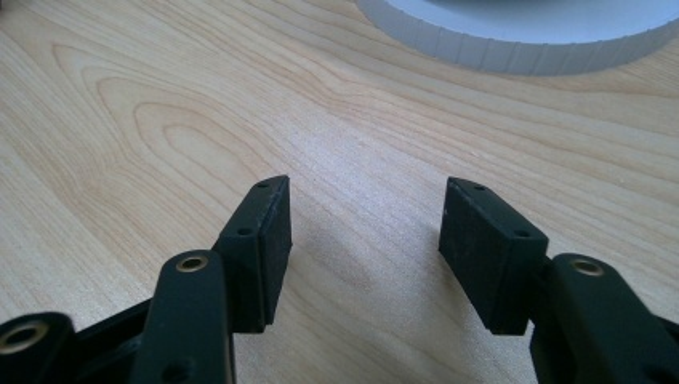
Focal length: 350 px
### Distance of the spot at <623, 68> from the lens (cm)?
The spot at <623, 68> sits about 14.3 centimetres away.

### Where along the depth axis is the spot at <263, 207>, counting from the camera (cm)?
8.2 centimetres or so.

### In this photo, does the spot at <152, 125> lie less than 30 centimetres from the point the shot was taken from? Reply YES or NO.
YES

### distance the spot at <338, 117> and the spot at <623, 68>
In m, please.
Roughly 0.121 metres.

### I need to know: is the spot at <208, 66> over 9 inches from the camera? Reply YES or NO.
NO

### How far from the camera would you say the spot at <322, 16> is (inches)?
The spot at <322, 16> sits about 6.9 inches away.

